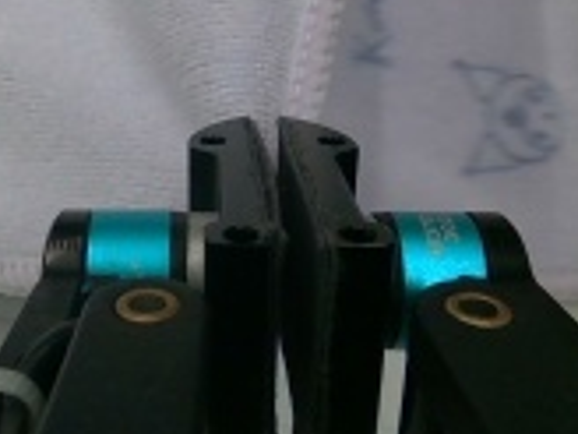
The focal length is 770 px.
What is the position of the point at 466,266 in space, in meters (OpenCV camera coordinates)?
(0.019, 0.005, 0.086)

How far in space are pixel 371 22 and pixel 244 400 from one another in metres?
0.122

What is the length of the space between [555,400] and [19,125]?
0.132m

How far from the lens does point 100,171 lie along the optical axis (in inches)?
6.40

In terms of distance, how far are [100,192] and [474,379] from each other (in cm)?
11.2

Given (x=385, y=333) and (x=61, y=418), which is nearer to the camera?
(x=61, y=418)

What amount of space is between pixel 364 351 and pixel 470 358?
1.7 cm

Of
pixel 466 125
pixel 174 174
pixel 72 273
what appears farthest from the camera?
pixel 466 125

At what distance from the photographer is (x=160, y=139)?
0.162 m

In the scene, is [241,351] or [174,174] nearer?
[241,351]

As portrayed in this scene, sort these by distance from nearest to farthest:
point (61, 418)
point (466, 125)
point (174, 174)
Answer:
point (61, 418)
point (174, 174)
point (466, 125)

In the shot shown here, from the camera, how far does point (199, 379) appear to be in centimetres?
6.4

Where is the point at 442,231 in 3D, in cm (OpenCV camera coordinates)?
(1.7, 0.1, 8.8)

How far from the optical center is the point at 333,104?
181mm

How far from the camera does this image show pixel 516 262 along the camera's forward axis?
87 mm

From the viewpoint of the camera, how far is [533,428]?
6.2 centimetres

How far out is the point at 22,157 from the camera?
0.535 feet

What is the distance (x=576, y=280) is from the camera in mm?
185

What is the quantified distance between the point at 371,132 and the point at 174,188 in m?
0.050

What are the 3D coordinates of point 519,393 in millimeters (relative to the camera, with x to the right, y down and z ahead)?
(18, 14, 66)

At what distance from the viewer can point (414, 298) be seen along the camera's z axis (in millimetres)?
85

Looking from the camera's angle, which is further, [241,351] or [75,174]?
[75,174]

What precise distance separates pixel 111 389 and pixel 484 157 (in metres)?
0.140
